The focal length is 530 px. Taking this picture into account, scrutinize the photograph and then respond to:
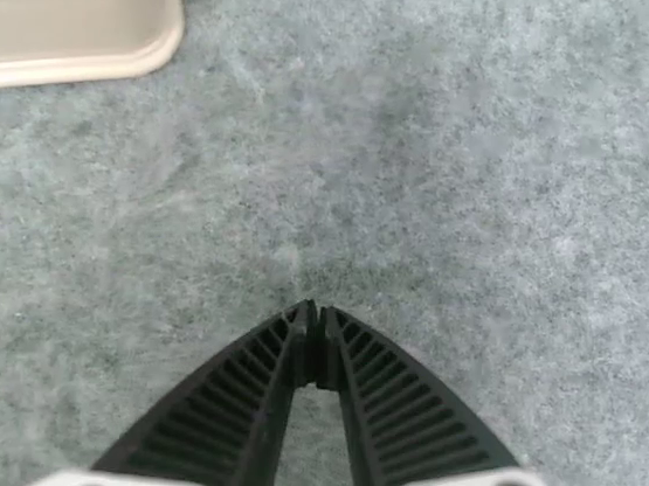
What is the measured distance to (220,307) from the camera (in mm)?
142

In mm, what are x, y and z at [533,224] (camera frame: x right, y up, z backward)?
(65, 6, -163)

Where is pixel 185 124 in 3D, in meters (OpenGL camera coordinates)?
(-0.039, 0.033, -0.150)

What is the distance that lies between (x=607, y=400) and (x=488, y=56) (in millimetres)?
112

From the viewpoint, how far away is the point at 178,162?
14.8cm

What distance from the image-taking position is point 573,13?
0.593 ft

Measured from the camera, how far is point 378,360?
0.345ft

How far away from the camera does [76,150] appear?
14.4cm

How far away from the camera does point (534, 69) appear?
0.569ft

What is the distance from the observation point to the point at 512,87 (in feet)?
0.56

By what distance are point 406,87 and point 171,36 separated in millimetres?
71

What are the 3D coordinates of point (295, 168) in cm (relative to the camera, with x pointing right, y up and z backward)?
(-0.8, 2.1, -15.3)

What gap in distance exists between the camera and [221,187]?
0.15 metres

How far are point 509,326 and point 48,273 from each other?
12.6 cm

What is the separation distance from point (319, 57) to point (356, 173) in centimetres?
3.8

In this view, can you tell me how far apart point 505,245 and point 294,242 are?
0.06m

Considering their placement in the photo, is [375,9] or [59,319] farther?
[375,9]

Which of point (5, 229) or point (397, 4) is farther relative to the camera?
point (397, 4)

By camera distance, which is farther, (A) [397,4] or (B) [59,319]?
(A) [397,4]

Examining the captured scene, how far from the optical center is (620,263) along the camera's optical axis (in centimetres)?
16.5

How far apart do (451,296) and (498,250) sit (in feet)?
0.07
